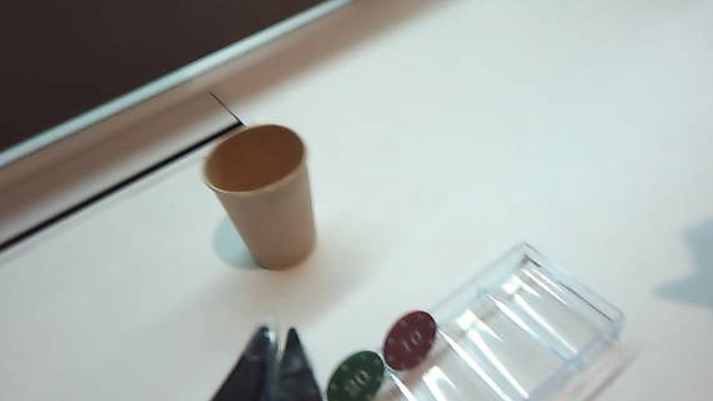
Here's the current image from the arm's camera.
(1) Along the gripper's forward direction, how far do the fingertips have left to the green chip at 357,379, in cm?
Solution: Something like 14.6 centimetres.
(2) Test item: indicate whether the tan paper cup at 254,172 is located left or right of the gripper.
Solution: The answer is left.
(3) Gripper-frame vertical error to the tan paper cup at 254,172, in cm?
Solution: It's 15.9 centimetres down.
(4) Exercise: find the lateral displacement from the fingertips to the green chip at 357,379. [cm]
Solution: Close to 2.3 centimetres right.
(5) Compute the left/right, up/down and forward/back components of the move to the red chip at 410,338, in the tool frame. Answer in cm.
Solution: You'd move 5.4 centimetres right, 19.2 centimetres down and 16.6 centimetres forward.
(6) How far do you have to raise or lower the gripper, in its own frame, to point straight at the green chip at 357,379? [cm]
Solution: Go 20.1 centimetres down.
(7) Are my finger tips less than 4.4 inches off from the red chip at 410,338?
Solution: no
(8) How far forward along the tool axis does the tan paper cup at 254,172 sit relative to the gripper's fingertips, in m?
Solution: 0.290 metres along the approach axis.
